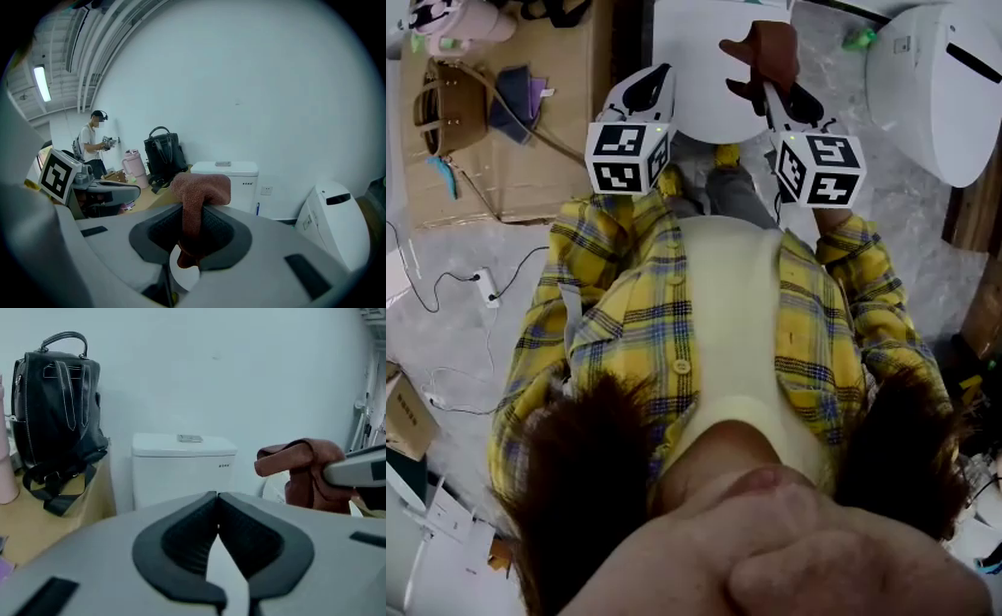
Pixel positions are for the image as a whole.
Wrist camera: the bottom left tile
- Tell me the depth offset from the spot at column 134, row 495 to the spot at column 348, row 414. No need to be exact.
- 28 inches.
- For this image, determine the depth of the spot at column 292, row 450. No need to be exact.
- 6 inches.
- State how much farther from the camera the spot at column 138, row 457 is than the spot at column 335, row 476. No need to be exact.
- 12 inches.
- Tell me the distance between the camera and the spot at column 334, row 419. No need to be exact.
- 43 inches.
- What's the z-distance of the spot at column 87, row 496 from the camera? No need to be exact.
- 12 inches.
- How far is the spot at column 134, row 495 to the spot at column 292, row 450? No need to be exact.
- 19 inches.
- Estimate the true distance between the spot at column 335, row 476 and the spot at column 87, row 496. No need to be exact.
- 17 inches.
